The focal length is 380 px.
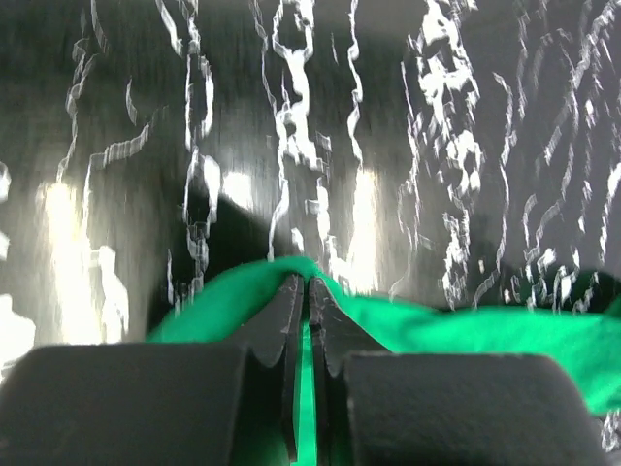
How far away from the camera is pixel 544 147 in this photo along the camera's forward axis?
30.6 centimetres

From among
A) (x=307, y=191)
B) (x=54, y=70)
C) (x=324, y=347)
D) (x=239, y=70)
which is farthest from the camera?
(x=307, y=191)

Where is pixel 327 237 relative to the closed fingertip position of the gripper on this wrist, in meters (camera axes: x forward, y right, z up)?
(0.100, 0.012, 0.019)

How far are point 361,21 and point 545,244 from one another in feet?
0.830

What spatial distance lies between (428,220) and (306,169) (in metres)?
0.105

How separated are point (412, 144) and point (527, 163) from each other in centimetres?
11.5

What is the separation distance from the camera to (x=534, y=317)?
0.338 metres

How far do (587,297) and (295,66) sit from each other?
374mm

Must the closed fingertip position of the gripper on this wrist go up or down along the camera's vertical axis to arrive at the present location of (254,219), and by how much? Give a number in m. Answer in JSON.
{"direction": "up", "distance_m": 0.029}

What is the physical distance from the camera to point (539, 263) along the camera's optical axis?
34.1 cm

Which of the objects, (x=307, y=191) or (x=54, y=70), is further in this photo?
(x=307, y=191)

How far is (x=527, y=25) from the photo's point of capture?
10.61 inches

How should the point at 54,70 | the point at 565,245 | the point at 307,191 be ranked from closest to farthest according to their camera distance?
the point at 54,70 → the point at 307,191 → the point at 565,245

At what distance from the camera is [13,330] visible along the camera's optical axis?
192mm

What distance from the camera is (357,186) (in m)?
0.249

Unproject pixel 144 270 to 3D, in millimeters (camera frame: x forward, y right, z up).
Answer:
(210, -94, -19)

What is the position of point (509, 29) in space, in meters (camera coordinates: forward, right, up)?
(0.264, 0.140, 0.146)

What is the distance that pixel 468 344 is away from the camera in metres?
0.308

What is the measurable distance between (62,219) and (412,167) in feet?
0.697

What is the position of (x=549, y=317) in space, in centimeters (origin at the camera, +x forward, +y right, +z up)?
(34.5, 21.9, -7.5)

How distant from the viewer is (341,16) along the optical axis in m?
0.217

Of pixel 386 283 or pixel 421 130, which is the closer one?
pixel 421 130

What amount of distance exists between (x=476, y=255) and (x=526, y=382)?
298mm

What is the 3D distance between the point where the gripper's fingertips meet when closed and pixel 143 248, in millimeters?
108

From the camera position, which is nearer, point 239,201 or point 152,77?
point 152,77

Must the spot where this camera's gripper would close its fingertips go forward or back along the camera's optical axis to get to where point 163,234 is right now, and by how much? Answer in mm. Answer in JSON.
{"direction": "forward", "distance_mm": 60}

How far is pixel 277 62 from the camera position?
0.209 m
